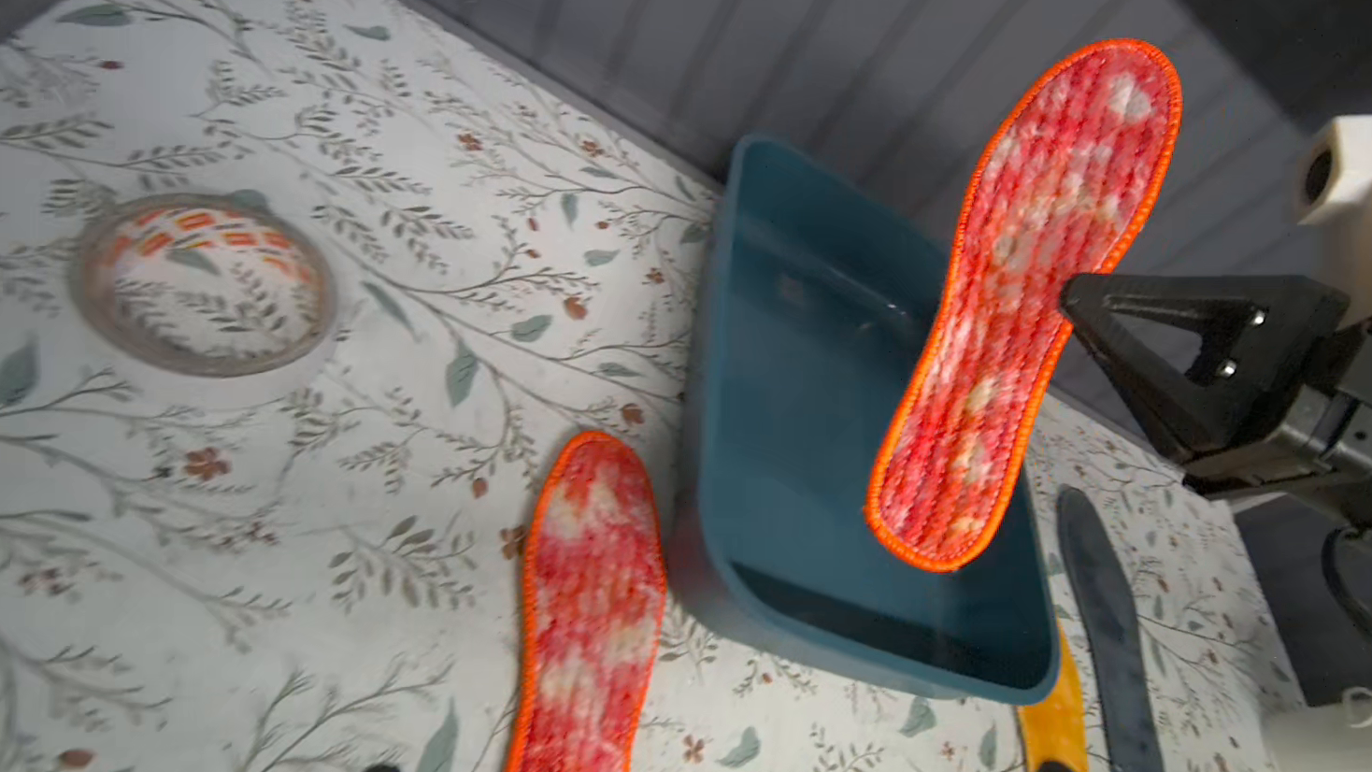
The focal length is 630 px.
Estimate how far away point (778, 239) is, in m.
0.512
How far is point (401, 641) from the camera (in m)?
0.264
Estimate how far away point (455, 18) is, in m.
0.481
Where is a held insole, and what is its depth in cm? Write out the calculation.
Location: (1019, 307)
Opposite edges: (889, 550), (1136, 41)
Apparent size = sqrt((1136 - 889)^2 + (550 - 41)^2) = 566 px
True size: about 23.0 cm
Distance from the camera = focal length * true size / apparent size = 630 * 23.0 / 566 = 25.6 cm
